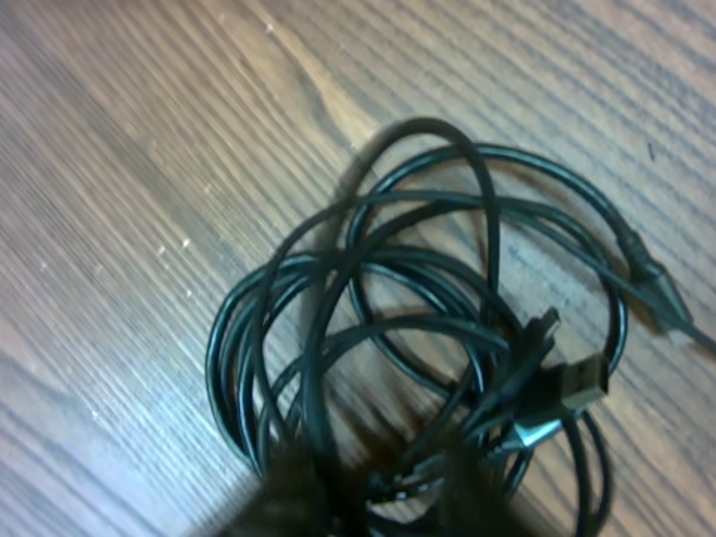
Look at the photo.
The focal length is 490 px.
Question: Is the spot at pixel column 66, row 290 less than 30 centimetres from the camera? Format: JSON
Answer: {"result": true}

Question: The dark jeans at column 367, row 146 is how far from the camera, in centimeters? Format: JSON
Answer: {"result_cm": null}

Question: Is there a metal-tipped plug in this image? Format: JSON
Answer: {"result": true}

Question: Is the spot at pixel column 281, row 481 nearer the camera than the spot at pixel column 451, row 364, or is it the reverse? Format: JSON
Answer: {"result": "spot at pixel column 281, row 481"}

